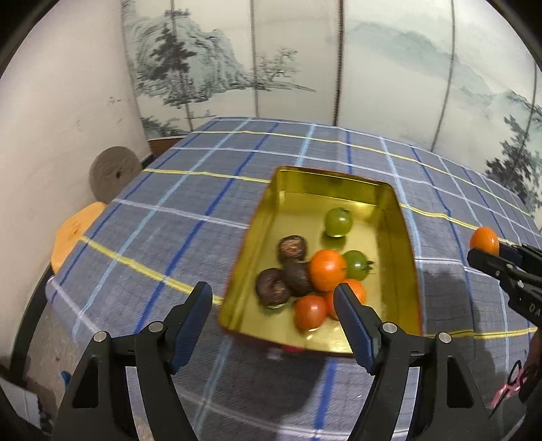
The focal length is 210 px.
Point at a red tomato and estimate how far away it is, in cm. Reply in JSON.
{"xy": [309, 312], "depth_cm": 17.0}
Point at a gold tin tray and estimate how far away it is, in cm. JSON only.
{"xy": [404, 237], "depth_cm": 20.5}
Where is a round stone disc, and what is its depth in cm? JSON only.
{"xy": [113, 172], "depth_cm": 114.2}
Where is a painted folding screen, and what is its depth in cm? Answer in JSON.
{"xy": [304, 58], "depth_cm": 68.4}
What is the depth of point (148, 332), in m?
0.065
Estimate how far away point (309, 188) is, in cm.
30.7
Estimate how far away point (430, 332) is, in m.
0.161
